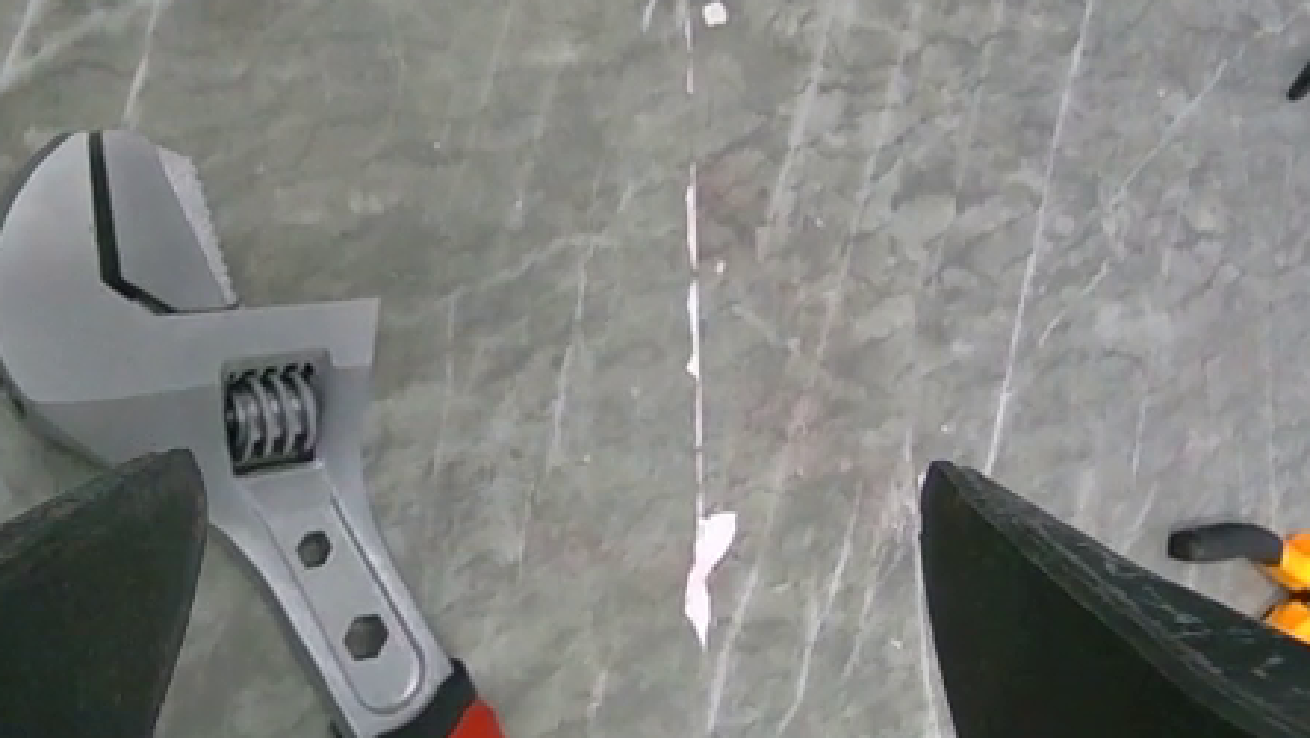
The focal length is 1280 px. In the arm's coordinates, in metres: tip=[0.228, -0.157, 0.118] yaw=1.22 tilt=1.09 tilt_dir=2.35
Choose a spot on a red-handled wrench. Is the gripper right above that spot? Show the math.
Red-handled wrench: at (146, 370)
Going straight down, the gripper lands at: (231, 449)
Error right in the picture ≈ -0.017 m
Error up in the picture ≈ 0.014 m
Picture right, in the arm's axes = (cos(yaw), sin(yaw)) = (cos(1.22), sin(1.22)) = (0.344, 0.939)
Picture up, in the arm's axes = (-sin(yaw), cos(yaw)) = (-0.939, 0.344)
Move = error right · picture right + error up · picture up = -0.017 · (0.344, 0.939) + 0.014 · (-0.939, 0.344) = (-0.019, -0.011) m
Goal = tip + move = (0.228, -0.157) + (-0.019, -0.011) = (0.209, -0.168) m
Distance to move = √((-0.019)² + (-0.011)²) = 0.022 m
Lined up (within 0.02 m)? 0.022 ≥ 0.02, so no
